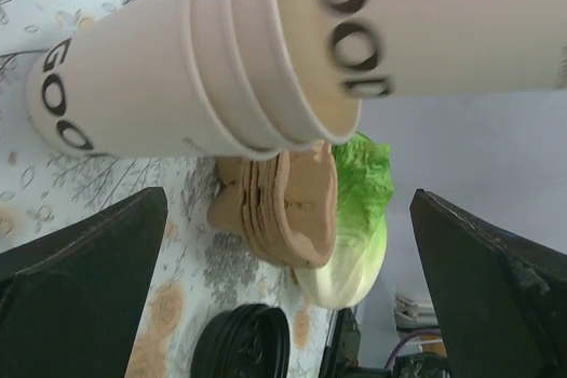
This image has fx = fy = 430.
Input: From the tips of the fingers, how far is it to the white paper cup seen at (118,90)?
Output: 82 mm
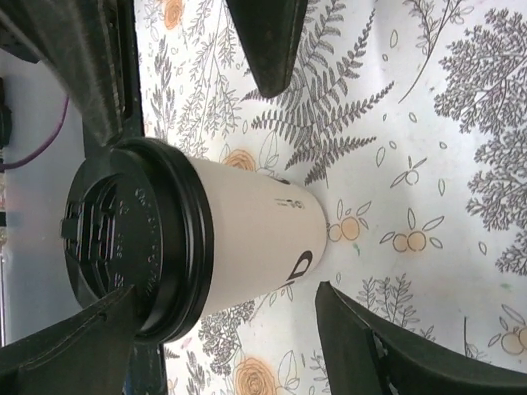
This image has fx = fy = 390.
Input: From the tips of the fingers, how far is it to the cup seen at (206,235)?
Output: 24 mm
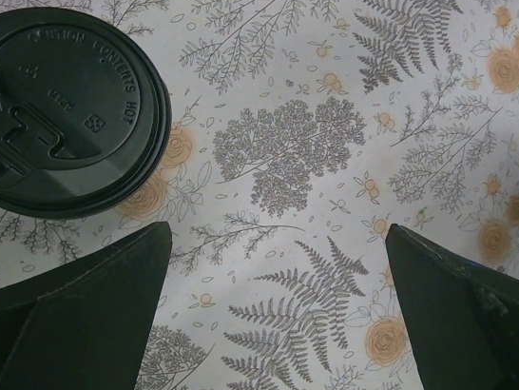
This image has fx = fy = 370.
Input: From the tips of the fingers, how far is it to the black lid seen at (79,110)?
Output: 96 mm
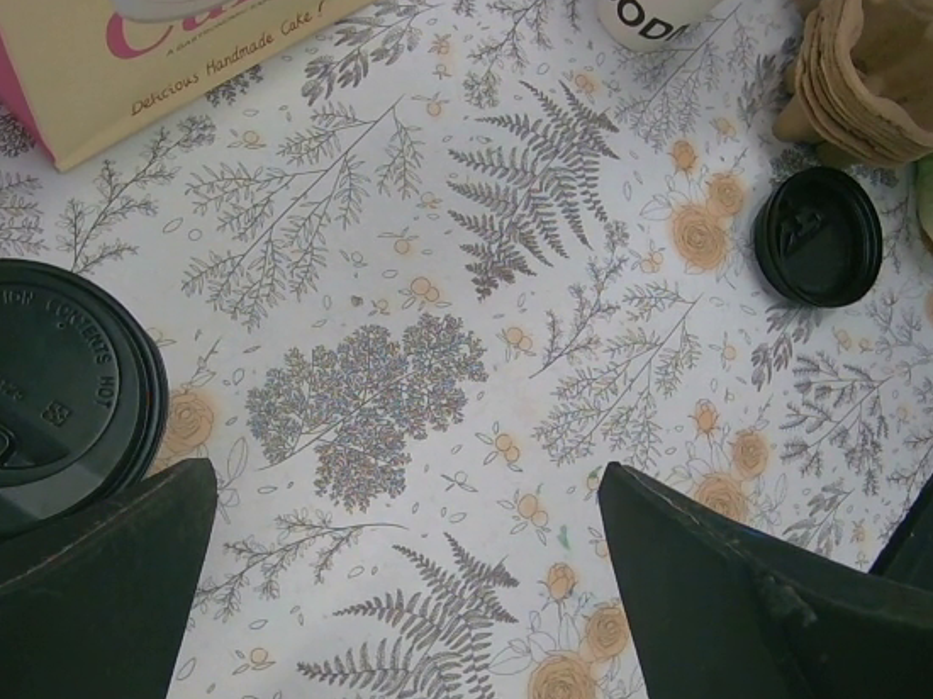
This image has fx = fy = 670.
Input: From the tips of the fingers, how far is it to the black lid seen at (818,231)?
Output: 422 mm
